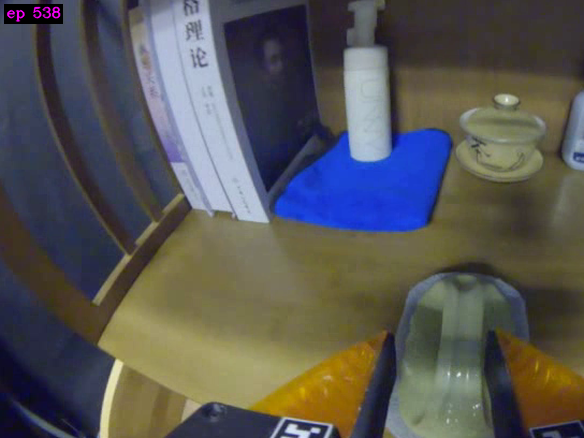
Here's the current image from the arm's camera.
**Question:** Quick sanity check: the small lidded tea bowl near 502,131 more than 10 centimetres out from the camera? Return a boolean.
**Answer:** true

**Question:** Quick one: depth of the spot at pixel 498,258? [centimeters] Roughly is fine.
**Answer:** 21 centimetres

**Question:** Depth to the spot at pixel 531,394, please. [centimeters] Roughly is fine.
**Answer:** 7 centimetres

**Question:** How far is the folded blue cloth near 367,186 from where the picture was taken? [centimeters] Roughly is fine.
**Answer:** 29 centimetres

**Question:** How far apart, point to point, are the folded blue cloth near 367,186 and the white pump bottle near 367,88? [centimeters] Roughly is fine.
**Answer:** 11 centimetres

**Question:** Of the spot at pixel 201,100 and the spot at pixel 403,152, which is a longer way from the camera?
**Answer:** the spot at pixel 403,152

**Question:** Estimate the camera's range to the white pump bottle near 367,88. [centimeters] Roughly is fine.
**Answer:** 30 centimetres

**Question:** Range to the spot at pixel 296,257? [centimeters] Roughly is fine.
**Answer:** 27 centimetres

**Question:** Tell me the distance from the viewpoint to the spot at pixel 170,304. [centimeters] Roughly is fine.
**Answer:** 27 centimetres

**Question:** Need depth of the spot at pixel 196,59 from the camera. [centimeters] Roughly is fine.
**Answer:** 22 centimetres

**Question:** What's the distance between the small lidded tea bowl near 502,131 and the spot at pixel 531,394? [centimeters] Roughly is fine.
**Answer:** 25 centimetres

